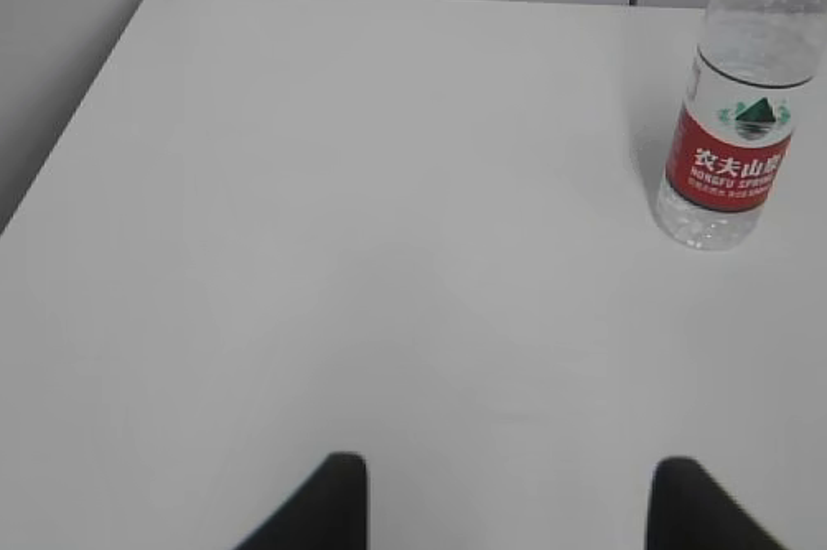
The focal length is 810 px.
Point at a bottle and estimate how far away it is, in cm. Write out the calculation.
Position in the image: (770, 17)
Opposite edges: (696, 59), (802, 89)
Size in pixels = sqrt((802 - 696)^2 + (89 - 59)^2) = 110 px
True size: about 5.6 cm
Distance = focal length * true size / size in pixels = 810 * 5.6 / 110 = 41.2 cm
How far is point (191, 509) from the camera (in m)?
0.371
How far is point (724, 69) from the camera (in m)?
0.414
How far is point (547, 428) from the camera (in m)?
0.406
